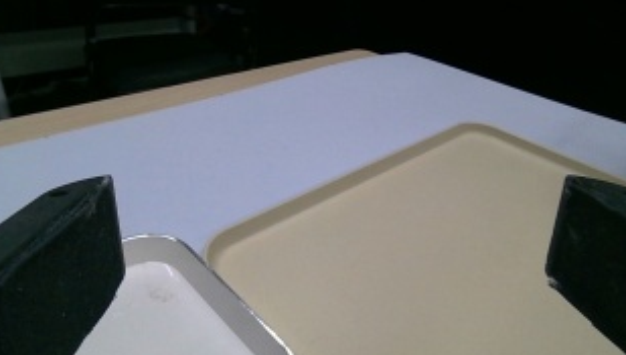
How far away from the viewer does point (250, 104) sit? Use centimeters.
51.6 centimeters
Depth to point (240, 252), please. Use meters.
0.296 meters
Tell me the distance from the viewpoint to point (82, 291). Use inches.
2.8 inches
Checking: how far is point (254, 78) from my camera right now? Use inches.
24.7 inches
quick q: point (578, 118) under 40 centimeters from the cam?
No
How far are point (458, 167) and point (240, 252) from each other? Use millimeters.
248 millimeters
